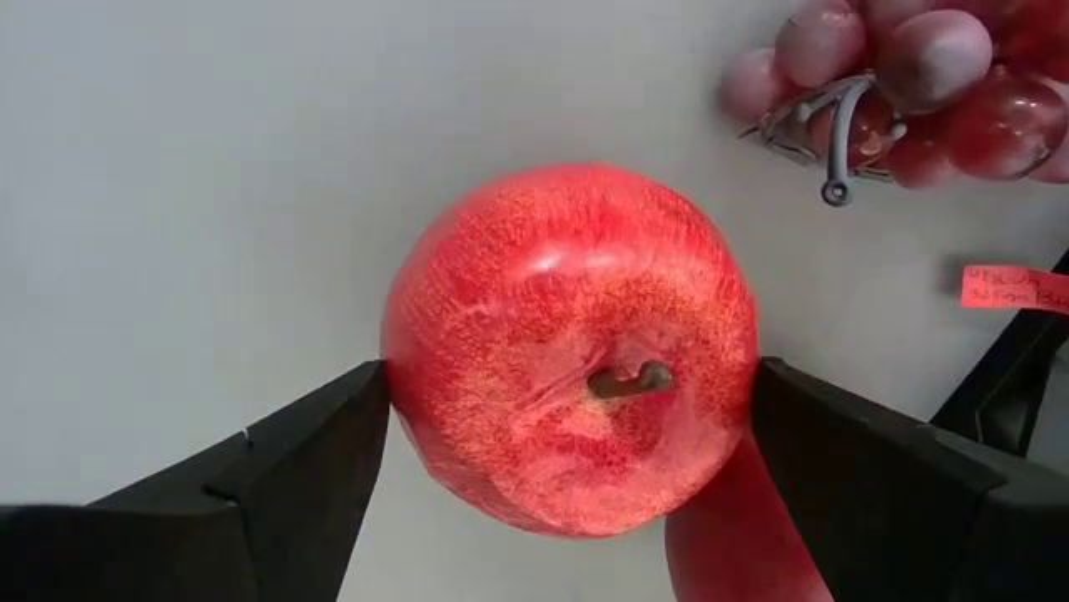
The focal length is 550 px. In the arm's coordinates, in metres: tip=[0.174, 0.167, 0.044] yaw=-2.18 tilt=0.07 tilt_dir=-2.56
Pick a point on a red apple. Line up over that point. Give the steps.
Red apple: pixel (568, 341)
Spot straight below the gripper: (581, 391)
Error right in the picture ~ -0.005 m
Error up in the picture ~ 0.018 m
Picture right, in the arm's axes = (cos(yaw), sin(yaw)) = (cos(-2.18), sin(-2.18)) = (-0.572, -0.820)
Picture up, in the arm's axes = (-sin(yaw), cos(yaw)) = (0.820, -0.572)
Move = error right * picture right + error up * picture up = -0.005 * (-0.572, -0.820) + 0.018 * (0.820, -0.572) = (0.018, -0.006) m
Goal = tip + move = (0.174, 0.167) + (0.018, -0.006) = (0.192, 0.161) m
Distance to move = sqrt(0.018**2 + (-0.006)**2) = 0.019 m
Lined up already (within 0.02 m)? 0.019 < 0.02, so yes
